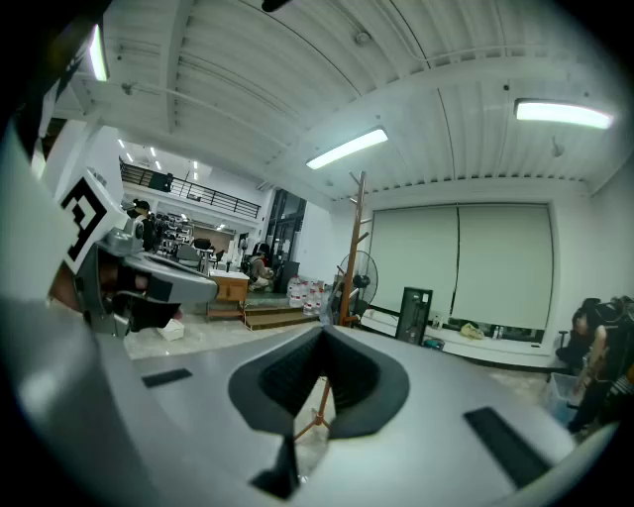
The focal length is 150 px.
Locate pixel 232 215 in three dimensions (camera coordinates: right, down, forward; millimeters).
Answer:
(-4567, -1863, 6703)

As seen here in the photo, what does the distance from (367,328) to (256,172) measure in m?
3.752

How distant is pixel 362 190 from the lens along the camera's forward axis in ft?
2.488

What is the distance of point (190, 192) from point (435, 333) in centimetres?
964.8

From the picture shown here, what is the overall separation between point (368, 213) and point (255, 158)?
8.430 ft

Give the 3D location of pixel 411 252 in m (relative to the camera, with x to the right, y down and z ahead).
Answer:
(1.679, -0.009, 2.613)

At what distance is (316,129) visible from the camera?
5.375ft

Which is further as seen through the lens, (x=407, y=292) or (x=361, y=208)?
(x=407, y=292)

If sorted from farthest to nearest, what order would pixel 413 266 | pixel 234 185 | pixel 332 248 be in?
1. pixel 234 185
2. pixel 332 248
3. pixel 413 266

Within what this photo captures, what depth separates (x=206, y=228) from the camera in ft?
22.225

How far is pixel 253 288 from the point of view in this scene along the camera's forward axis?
331.6 cm

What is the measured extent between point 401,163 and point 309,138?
4.789 ft

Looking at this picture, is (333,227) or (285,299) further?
(333,227)

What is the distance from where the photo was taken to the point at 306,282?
130.16 inches

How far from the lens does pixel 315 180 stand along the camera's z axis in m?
3.067

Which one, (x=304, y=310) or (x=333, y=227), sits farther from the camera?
(x=333, y=227)

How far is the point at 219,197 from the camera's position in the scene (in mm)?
6217

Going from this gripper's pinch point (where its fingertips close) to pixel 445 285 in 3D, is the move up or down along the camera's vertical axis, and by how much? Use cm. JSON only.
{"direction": "down", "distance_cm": 50.8}

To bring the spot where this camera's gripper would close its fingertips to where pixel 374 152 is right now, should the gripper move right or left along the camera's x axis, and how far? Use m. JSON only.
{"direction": "right", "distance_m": 0.770}

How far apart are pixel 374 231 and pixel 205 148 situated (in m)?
3.650

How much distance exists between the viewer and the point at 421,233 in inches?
99.24

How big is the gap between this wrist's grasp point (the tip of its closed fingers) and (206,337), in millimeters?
2249

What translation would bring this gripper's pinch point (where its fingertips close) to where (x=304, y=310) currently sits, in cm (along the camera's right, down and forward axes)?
(-38.3, 114.9, 285.9)

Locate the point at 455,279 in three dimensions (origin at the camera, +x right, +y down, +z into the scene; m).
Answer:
(2.176, 0.451, 1.981)

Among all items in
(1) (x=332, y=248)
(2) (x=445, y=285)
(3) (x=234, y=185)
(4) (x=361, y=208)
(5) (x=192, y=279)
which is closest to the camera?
(5) (x=192, y=279)

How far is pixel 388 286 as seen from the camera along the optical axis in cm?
282.0

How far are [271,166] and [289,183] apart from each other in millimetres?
583
